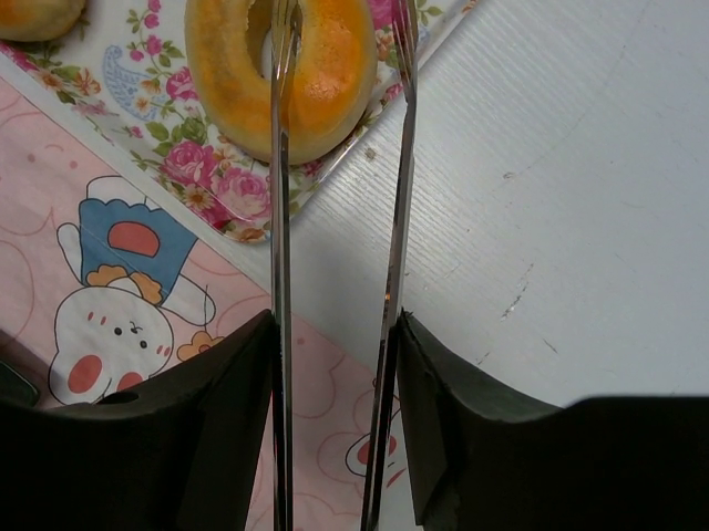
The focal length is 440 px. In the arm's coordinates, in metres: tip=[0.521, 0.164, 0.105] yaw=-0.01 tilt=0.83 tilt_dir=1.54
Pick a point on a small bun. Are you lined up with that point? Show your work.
Small bun: at (28, 21)
Spot straight below the gripper: (340, 293)
Error right in the image ≈ -0.140 m
Error up in the image ≈ 0.126 m
Image right, in the arm's axes = (cos(yaw), sin(yaw)) = (cos(-0.01), sin(-0.01)) = (1.000, -0.010)
Image up, in the arm's axes = (-sin(yaw), cos(yaw)) = (0.010, 1.000)
Move = error right × image right + error up × image up = -0.140 × (1.000, -0.010) + 0.126 × (0.010, 1.000) = (-0.139, 0.127) m
New position = tip + move = (0.521, 0.164) + (-0.139, 0.127) = (0.382, 0.291) m
Length of the move = √((-0.139)² + 0.127²) = 0.188 m
Lined up (within 0.02 m)? 0.188 ≥ 0.02, so no
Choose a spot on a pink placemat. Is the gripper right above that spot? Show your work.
Pink placemat: at (96, 262)
Spot straight below the gripper: (340, 293)
Error right in the image ≈ -0.130 m
Error up in the image ≈ 0.016 m
Image right, in the arm's axes = (cos(yaw), sin(yaw)) = (cos(-0.01), sin(-0.01)) = (1.000, -0.010)
Image up, in the arm's axes = (-sin(yaw), cos(yaw)) = (0.010, 1.000)
Move = error right × image right + error up × image up = -0.130 × (1.000, -0.010) + 0.016 × (0.010, 1.000) = (-0.130, 0.017) m
New position = tip + move = (0.521, 0.164) + (-0.130, 0.017) = (0.391, 0.181) m
Length of the move = √((-0.130)² + 0.017²) = 0.131 m
Lined up (within 0.02 m)? 0.131 ≥ 0.02, so no
